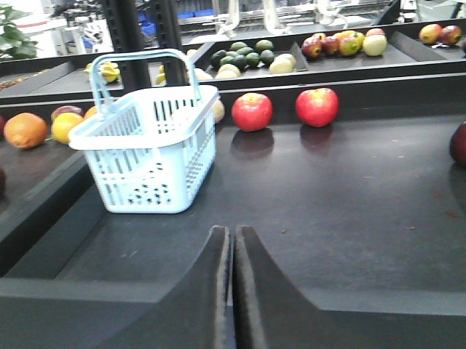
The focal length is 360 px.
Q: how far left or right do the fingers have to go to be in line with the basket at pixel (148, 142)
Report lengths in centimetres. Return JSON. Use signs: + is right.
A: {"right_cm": -11.3}
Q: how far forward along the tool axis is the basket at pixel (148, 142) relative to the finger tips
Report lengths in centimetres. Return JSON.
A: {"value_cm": 38.9}
